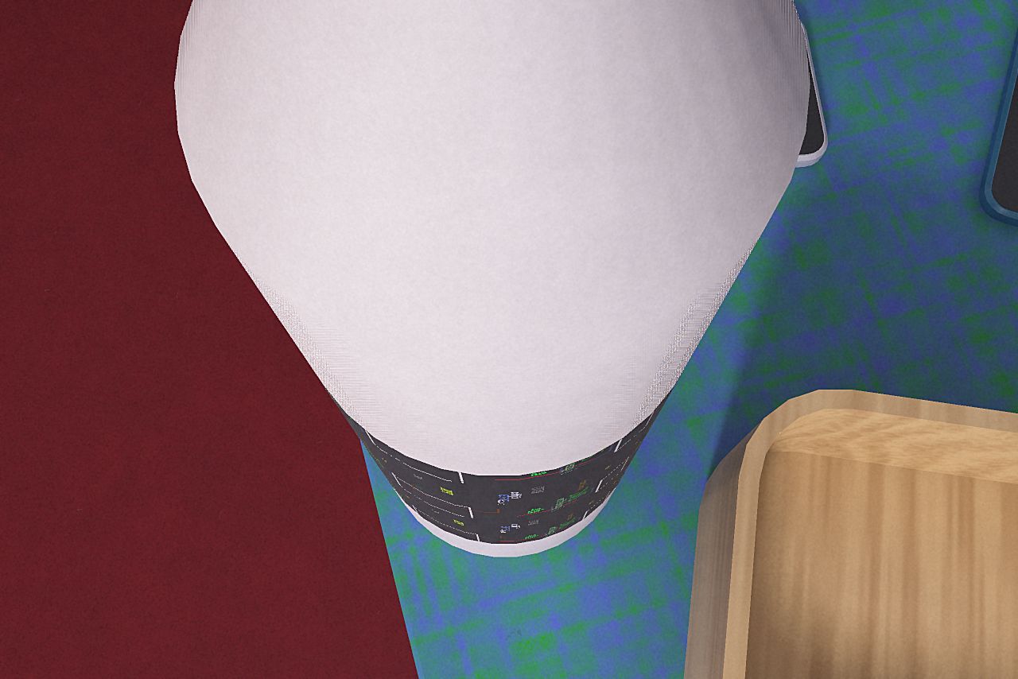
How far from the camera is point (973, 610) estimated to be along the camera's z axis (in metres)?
0.33

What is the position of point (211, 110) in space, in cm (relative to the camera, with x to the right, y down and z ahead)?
(-3.6, -2.8, 11.9)

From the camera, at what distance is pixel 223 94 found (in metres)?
0.12

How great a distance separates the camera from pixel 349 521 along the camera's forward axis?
1.22m

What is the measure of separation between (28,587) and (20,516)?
0.09 meters

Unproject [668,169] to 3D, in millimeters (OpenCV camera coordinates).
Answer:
(18, -19, 110)

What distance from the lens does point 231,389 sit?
127.9 cm

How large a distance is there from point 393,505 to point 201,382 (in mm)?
1000

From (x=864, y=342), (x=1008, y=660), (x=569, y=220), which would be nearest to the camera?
(x=569, y=220)

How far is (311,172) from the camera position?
0.11m

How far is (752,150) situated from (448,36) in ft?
0.15

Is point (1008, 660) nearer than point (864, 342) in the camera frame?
Yes

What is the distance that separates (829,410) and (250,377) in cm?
108.1

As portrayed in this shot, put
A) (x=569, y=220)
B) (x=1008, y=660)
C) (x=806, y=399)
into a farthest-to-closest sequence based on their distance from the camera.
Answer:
1. (x=1008, y=660)
2. (x=806, y=399)
3. (x=569, y=220)

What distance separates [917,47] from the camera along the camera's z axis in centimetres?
40.8

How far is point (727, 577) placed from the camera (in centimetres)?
28.2

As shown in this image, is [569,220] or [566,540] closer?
[569,220]

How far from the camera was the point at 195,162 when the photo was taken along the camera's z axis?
12.8cm

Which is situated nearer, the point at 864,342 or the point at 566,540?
the point at 566,540

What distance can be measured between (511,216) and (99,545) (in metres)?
1.25

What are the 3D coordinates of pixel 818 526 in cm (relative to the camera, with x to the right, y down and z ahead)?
(10.8, 6.6, 34.3)

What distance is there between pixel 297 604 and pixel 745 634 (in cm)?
100.4

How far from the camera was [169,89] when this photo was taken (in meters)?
1.42
